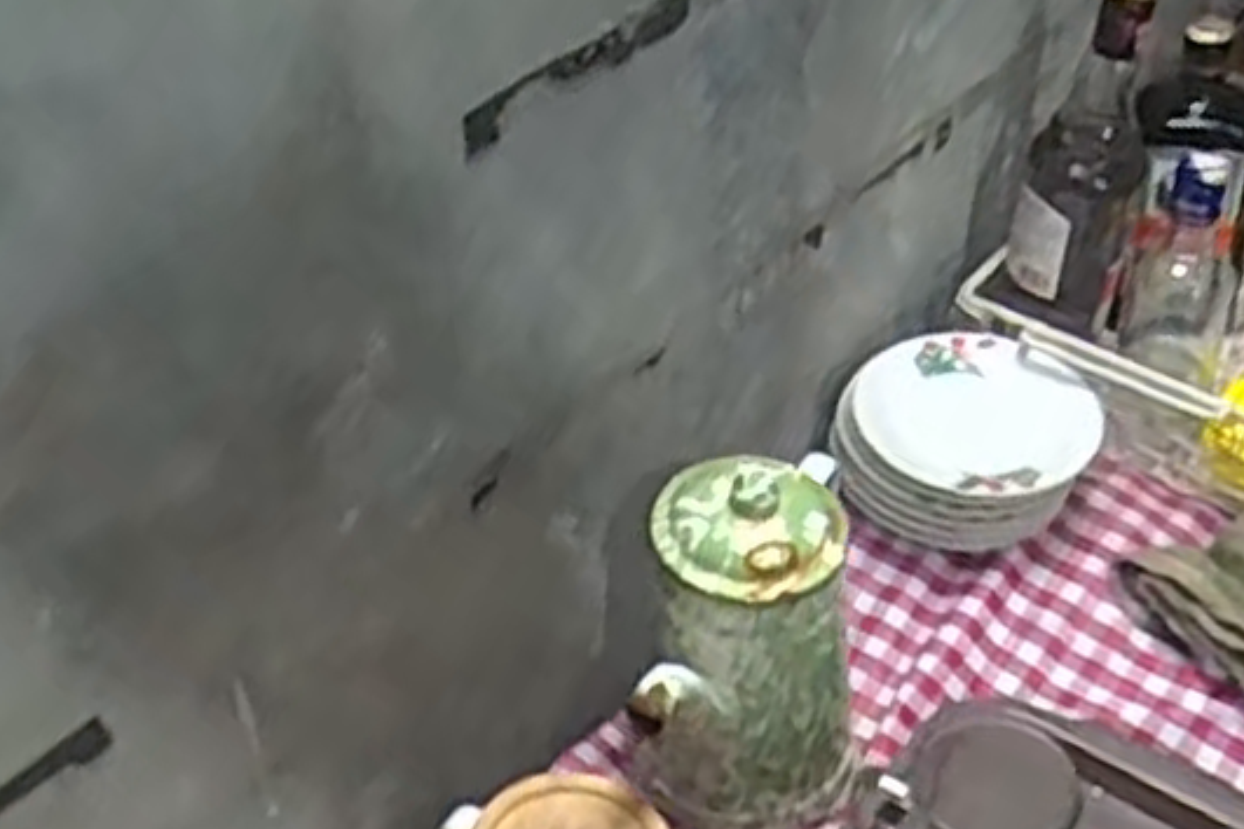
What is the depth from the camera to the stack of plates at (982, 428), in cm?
97.0
